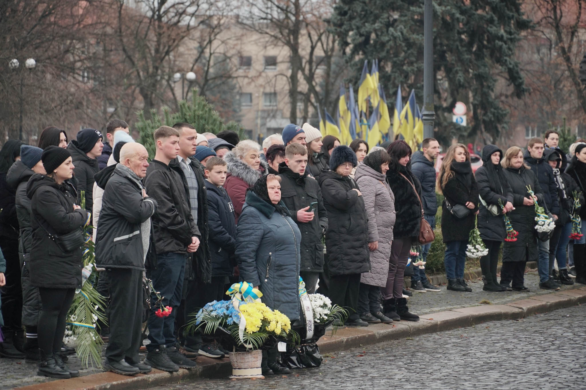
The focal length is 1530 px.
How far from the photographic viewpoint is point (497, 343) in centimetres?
1585

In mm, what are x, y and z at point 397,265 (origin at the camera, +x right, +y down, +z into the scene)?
(1219, 827, 17831)

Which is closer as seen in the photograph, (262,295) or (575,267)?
(262,295)

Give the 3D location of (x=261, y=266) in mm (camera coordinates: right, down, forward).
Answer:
(-281, 635, 13590)

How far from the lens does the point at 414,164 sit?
21.4 meters

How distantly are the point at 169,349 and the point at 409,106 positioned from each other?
28.6 metres

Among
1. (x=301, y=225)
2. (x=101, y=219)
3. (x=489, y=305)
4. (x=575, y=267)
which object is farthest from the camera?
(x=575, y=267)

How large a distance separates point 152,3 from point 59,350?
5914 centimetres

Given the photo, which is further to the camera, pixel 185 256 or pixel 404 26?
pixel 404 26

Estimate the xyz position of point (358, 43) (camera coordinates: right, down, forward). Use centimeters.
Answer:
(265, -612, 6162)

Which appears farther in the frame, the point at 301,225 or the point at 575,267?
the point at 575,267

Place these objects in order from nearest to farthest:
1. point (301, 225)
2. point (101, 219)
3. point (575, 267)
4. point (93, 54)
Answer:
1. point (101, 219)
2. point (301, 225)
3. point (575, 267)
4. point (93, 54)

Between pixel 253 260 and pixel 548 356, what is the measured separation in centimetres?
300

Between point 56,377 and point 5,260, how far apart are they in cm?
170

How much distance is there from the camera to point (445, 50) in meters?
59.2

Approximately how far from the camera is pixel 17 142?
46.7ft

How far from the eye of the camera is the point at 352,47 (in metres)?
63.1

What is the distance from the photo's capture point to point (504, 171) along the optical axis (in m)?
21.9

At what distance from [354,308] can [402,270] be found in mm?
1117

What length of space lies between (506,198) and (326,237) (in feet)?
18.6

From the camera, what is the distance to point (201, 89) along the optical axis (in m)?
76.9

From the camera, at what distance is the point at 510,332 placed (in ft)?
56.0

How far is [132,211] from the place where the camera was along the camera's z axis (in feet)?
38.9
